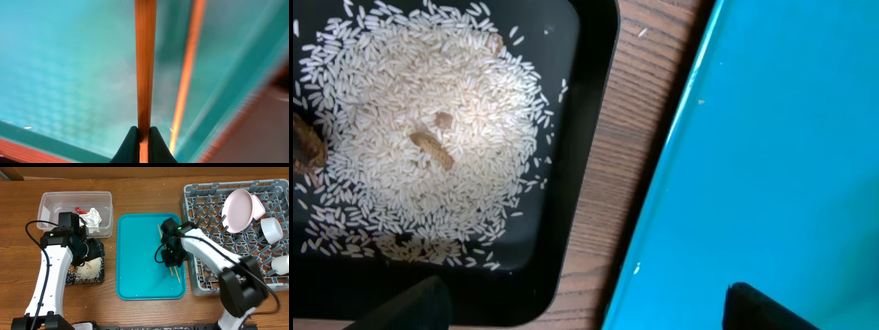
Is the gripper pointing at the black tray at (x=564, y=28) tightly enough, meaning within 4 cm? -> No.
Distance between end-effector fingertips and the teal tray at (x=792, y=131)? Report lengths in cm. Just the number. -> 21.7
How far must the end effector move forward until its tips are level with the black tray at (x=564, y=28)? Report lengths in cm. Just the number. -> 14.0
